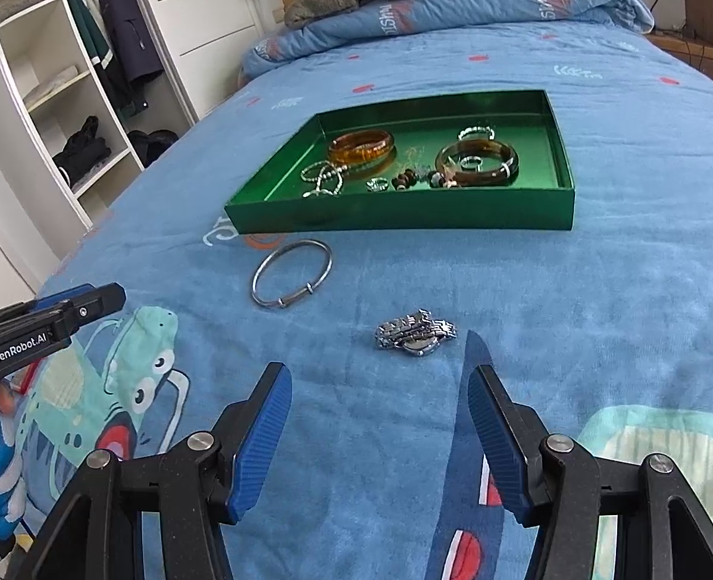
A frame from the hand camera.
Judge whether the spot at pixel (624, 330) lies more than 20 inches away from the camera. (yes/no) No.
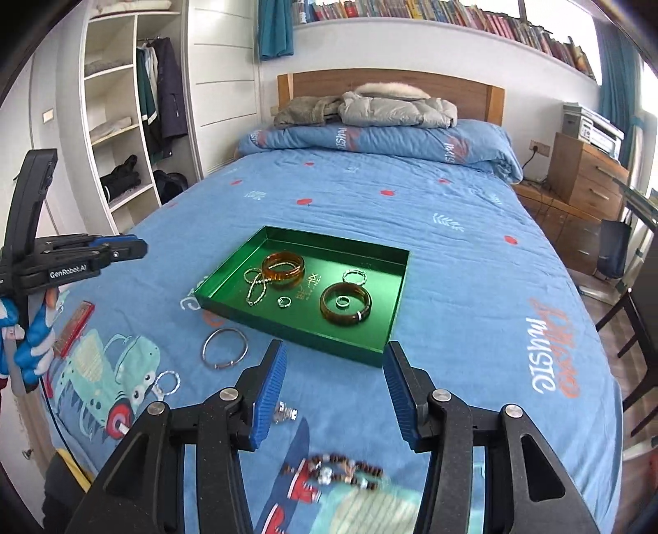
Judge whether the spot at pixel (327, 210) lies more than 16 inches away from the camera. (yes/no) Yes.
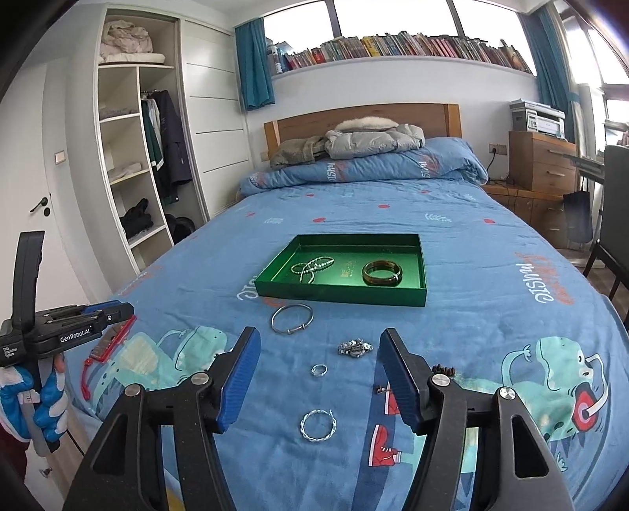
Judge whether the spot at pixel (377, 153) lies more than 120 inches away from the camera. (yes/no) No.
